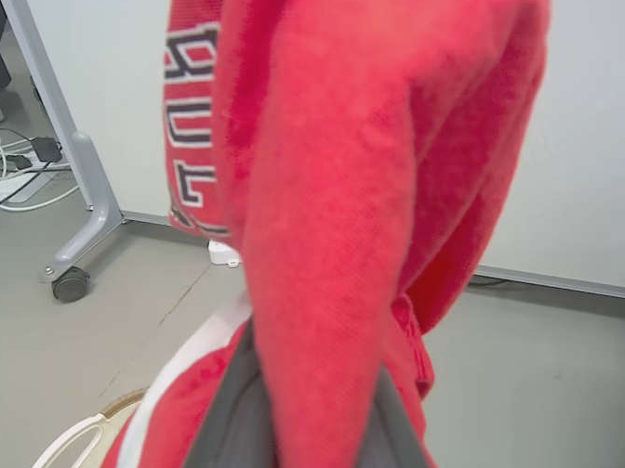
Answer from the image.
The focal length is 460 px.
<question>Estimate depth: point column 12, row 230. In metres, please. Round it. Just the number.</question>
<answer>1.00</answer>
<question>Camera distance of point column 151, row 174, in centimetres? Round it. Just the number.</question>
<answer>80</answer>
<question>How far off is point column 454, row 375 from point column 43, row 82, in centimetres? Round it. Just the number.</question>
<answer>79</answer>
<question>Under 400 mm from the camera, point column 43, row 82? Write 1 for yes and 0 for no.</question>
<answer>0</answer>
